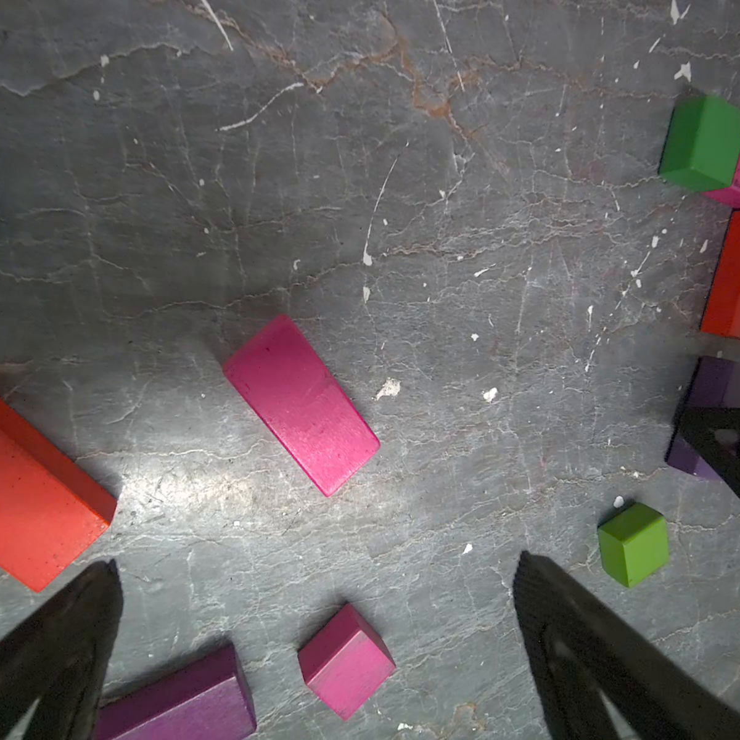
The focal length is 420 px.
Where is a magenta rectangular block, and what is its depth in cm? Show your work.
Position in the image: (346, 664)
Opposite edges: (317, 633), (375, 691)
Size in pixels = √((375 - 317)² + (691 - 633)²) = 82 px
Physical size ≈ 3.3 cm
Depth = focal length × physical size / size in pixels = 420 × 3.3 / 82 = 16.9 cm
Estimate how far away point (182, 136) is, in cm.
13.4
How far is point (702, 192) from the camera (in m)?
0.20
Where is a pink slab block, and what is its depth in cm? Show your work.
Position in the image: (277, 371)
Opposite edges: (251, 339), (357, 469)
Size in pixels = √((357 - 251)² + (469 - 339)²) = 168 px
Physical size ≈ 6.1 cm
Depth = focal length × physical size / size in pixels = 420 × 6.1 / 168 = 15.2 cm
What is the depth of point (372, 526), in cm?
18.1
